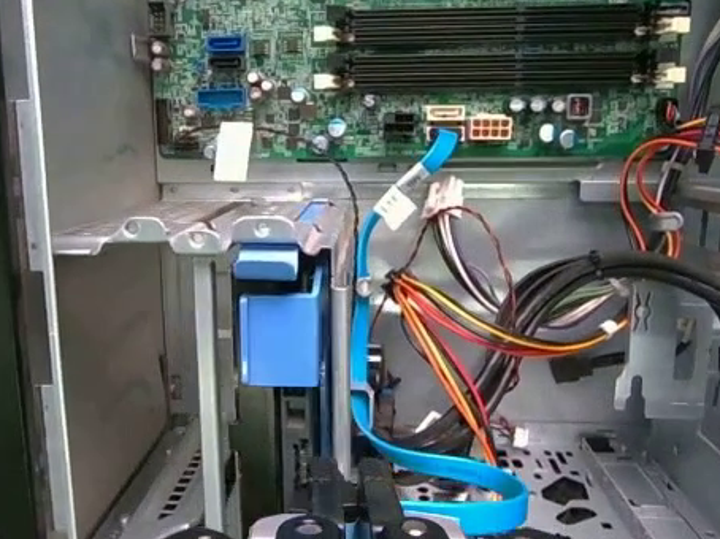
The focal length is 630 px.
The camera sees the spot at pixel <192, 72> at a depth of 11 in.
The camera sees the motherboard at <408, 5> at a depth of 11 in.
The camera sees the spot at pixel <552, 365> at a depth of 13 in.
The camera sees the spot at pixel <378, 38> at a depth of 11 in.
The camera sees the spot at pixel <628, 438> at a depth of 13 in.
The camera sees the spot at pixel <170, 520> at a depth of 9 in.
